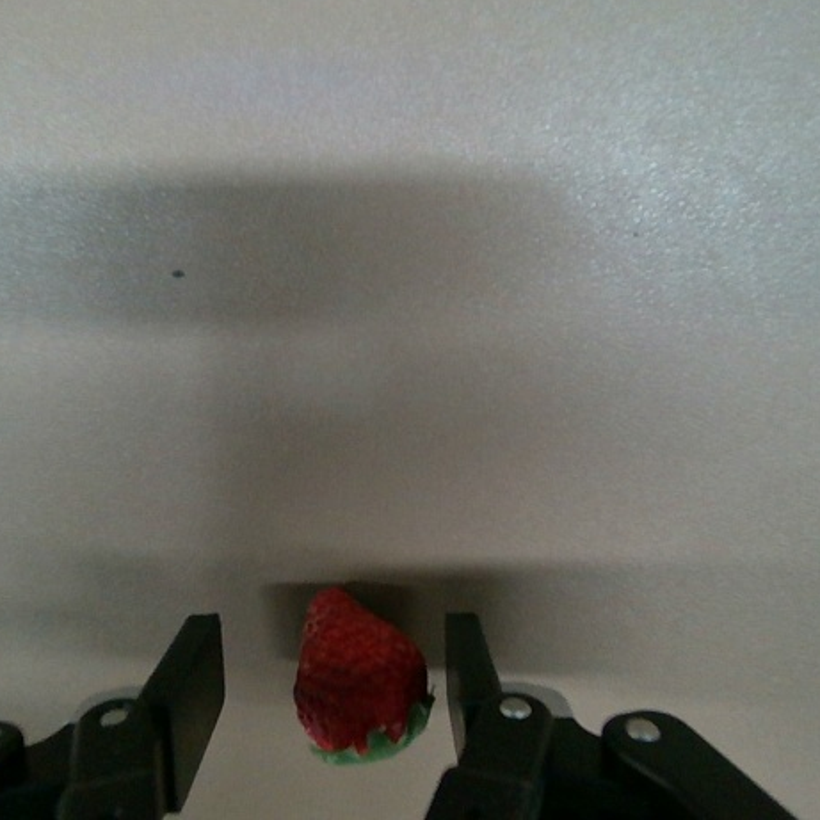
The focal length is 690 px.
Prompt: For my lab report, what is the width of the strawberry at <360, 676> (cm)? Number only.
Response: 3

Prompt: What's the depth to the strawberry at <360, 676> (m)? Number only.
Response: 0.15

